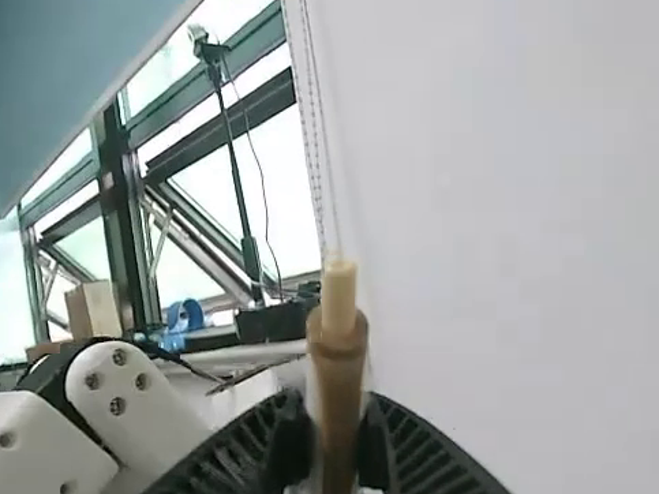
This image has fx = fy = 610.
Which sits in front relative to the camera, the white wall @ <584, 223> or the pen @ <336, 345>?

the pen

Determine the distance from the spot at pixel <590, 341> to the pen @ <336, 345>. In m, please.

The distance is about 0.462 meters.

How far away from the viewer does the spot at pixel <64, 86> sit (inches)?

Maybe 53.2 inches.

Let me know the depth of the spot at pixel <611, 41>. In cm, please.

It's roughly 49.1 centimeters from the lens.

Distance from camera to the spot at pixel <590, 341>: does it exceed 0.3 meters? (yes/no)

Yes

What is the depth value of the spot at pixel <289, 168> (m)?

1.108 meters from the camera.

